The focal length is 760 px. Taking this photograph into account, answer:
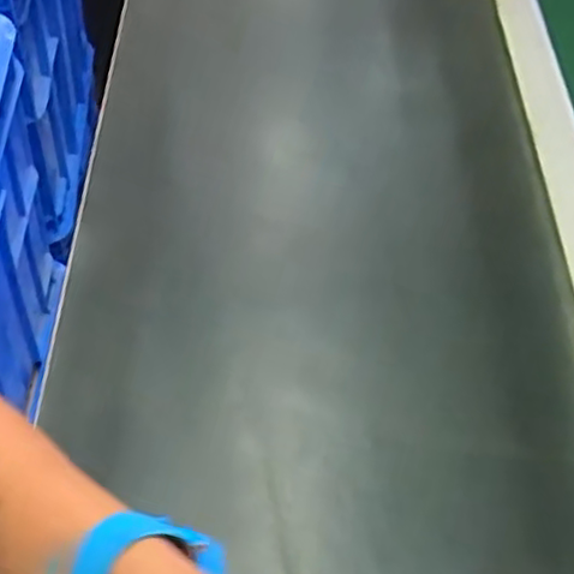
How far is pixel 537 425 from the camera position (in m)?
0.40

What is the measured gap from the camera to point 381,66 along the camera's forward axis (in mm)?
652

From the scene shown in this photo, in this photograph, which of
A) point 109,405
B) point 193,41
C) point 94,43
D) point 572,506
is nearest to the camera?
point 572,506

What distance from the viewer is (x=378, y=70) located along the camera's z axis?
2.124ft

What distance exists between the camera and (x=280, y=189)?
0.57m

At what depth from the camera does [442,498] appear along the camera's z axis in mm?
381

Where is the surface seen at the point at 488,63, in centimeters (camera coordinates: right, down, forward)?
(14.6, -16.0, 61.7)

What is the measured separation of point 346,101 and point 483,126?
0.12 metres

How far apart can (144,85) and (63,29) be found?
422 mm

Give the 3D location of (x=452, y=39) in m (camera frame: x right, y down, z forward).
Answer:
(0.125, -0.186, 0.647)

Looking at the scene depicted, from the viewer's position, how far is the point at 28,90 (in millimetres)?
901

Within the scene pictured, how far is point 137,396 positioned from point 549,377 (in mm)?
225

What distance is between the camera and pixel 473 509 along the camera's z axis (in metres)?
0.38

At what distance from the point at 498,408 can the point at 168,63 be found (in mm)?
479

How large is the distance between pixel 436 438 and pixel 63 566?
0.23 m

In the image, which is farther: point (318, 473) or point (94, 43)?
point (94, 43)

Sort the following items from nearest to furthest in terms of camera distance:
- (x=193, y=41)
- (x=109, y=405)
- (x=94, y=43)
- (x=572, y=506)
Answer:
(x=572, y=506) < (x=109, y=405) < (x=193, y=41) < (x=94, y=43)

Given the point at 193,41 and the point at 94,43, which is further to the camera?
the point at 94,43

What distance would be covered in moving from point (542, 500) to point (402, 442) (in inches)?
2.92

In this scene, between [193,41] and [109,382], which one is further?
[193,41]

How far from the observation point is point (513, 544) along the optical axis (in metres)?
0.36

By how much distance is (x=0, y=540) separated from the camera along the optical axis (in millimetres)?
260

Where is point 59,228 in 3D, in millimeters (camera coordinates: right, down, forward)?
(-316, -76, 1053)
